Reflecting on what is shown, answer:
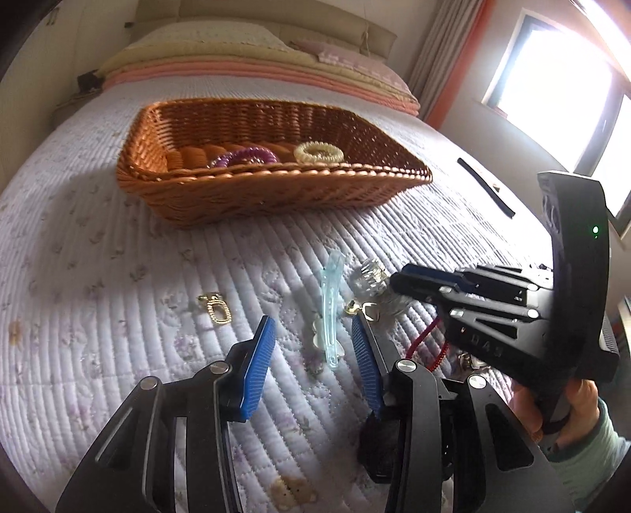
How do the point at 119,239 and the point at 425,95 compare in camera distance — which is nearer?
the point at 119,239

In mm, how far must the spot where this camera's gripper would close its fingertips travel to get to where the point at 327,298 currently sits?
32

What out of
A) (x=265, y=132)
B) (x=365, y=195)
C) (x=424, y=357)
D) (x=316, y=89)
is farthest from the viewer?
(x=316, y=89)

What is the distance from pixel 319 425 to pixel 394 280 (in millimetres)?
109

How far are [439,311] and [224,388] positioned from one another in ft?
0.386

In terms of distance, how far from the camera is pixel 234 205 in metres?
0.160

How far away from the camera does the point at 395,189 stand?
0.734 feet

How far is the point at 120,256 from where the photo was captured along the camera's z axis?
5.21 inches

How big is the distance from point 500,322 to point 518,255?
0.403 metres

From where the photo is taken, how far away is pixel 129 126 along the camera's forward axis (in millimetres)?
260

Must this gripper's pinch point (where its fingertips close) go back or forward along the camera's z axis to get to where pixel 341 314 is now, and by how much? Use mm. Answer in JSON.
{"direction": "forward", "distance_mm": 29}

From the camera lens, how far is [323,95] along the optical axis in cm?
76.7

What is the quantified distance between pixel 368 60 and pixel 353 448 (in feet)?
5.371

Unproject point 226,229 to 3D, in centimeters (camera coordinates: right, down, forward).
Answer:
(-6.9, -2.5, 17.9)

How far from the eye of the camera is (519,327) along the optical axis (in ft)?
0.280

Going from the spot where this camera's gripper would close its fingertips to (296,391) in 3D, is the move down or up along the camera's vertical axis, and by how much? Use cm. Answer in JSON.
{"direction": "down", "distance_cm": 3.6}

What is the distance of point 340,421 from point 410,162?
261mm

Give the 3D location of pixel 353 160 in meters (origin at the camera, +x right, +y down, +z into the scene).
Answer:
(0.051, -0.136, 0.308)

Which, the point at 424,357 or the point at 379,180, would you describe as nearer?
the point at 424,357

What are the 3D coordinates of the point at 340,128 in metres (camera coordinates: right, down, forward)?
(0.037, -0.192, 0.313)

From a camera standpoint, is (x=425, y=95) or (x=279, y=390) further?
(x=425, y=95)

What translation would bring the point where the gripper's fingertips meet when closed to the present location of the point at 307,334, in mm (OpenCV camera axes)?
(-5, 10, 13)

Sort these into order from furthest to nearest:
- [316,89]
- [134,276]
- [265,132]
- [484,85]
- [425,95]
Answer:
1. [425,95]
2. [484,85]
3. [316,89]
4. [265,132]
5. [134,276]

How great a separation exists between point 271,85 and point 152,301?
2.851ft

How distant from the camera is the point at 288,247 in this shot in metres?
0.185

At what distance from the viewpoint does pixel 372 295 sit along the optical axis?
0.175 m

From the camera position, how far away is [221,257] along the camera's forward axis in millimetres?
161
